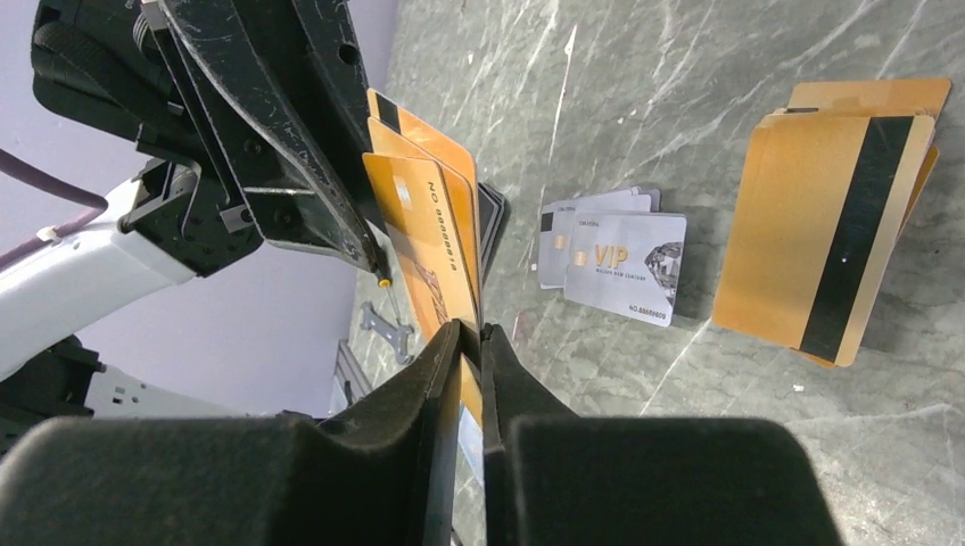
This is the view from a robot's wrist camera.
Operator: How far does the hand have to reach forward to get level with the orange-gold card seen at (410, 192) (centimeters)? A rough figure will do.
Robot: 3 centimetres
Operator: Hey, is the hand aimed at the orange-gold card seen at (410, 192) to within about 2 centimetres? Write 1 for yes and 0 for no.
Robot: 0
